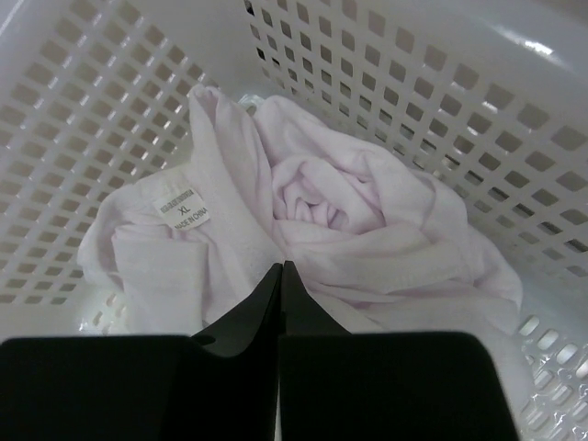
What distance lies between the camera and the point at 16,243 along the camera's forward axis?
0.566 ft

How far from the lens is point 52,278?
0.200 meters

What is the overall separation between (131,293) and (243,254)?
0.065 meters

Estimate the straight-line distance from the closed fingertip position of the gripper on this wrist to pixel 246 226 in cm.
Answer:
2.9

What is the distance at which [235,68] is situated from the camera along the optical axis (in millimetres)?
193

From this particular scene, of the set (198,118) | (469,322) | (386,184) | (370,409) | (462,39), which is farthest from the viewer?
(198,118)

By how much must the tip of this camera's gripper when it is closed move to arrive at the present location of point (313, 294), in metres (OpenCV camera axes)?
(0.013, 0.011, 0.004)

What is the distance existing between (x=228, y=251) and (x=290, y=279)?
0.052m

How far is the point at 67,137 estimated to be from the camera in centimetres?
16.1

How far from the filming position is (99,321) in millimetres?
226

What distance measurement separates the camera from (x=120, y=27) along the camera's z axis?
0.148 meters

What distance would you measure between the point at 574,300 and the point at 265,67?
7.19 inches

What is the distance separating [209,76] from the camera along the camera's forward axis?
0.627 feet

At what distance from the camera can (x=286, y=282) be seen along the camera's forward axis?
0.121 m

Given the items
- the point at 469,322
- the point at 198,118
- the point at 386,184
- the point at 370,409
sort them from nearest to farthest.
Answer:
1. the point at 370,409
2. the point at 469,322
3. the point at 386,184
4. the point at 198,118

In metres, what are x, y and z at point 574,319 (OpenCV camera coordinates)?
(0.122, 0.042, 0.156)

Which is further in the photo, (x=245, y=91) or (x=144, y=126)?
(x=245, y=91)

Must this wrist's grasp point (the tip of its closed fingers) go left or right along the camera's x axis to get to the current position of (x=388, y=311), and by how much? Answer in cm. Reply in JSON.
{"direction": "right", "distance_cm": 4.2}

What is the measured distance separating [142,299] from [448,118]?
15.6 centimetres

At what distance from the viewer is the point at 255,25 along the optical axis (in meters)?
0.162

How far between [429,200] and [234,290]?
9.5cm

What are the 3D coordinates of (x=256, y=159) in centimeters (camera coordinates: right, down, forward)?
(-1.9, -3.2, 18.2)

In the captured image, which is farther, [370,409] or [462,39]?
[462,39]

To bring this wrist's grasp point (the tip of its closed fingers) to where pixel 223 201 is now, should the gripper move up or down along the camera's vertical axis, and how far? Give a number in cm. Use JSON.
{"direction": "up", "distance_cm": 2.9}

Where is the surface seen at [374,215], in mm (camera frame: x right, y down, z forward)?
(36, -4, 164)

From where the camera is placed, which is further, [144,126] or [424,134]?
[144,126]

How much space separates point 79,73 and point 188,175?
0.200 feet
